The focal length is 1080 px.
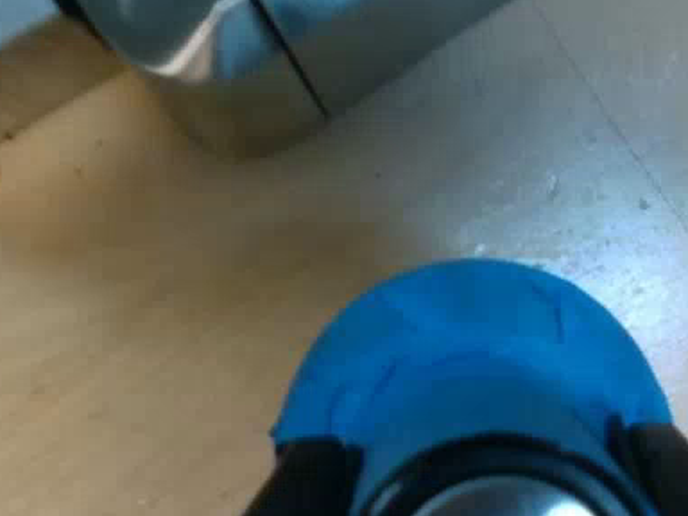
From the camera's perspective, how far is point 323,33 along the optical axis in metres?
0.175

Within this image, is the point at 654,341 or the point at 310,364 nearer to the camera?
the point at 310,364

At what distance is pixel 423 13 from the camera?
18.9cm

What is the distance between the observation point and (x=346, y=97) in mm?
202

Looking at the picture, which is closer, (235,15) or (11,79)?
(235,15)

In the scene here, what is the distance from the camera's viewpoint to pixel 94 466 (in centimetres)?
22.3

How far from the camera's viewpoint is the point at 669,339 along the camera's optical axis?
8.74 inches

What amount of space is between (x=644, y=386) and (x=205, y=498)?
4.59 inches

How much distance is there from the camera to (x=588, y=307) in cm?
13.3

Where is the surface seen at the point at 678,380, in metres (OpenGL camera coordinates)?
(0.070, -0.026, -0.222)

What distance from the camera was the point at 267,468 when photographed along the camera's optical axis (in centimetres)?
22.3

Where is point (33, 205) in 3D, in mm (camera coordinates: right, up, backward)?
(-61, 10, -224)

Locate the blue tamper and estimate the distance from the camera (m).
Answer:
[459,359], 0.122 m

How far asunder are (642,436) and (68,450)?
5.81 inches

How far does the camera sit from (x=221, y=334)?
0.223 m

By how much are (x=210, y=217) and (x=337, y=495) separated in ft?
0.440
